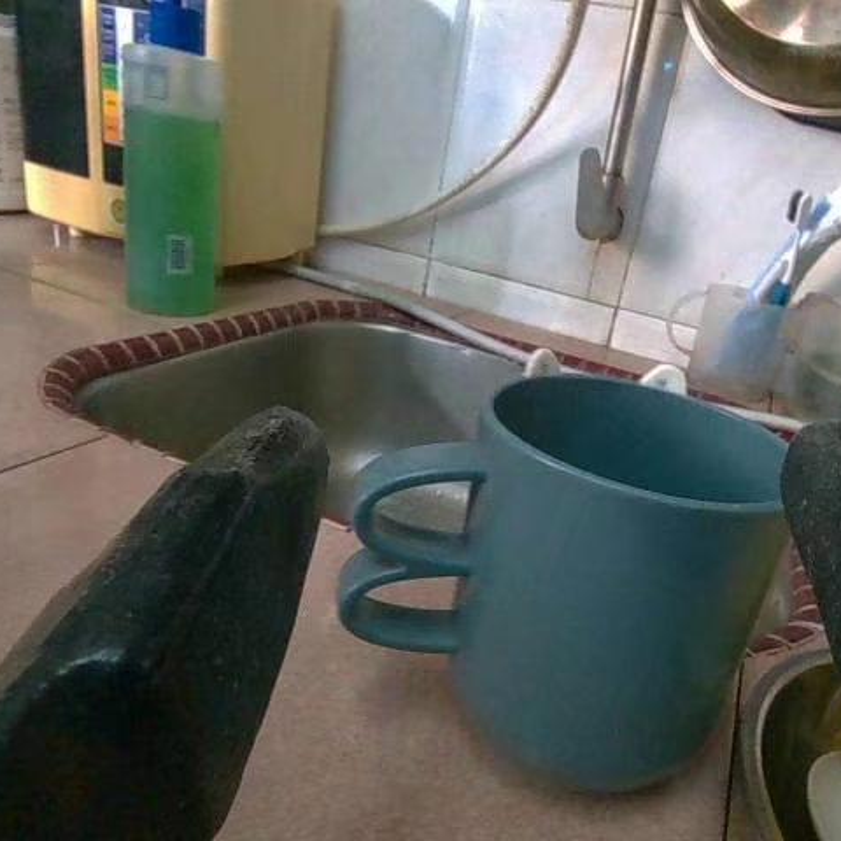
Does the mug near (x=621, y=544) stretch wider than 19 cm? (Y/N)
N
